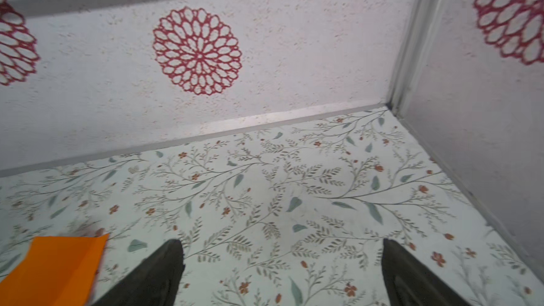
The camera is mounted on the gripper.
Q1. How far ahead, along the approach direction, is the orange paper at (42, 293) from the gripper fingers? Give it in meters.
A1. 0.102 meters

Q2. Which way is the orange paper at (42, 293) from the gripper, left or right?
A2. left

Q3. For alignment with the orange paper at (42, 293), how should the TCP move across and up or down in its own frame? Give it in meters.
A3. 0.326 meters to the left / 0.222 meters down

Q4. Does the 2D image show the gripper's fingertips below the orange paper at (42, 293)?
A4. no

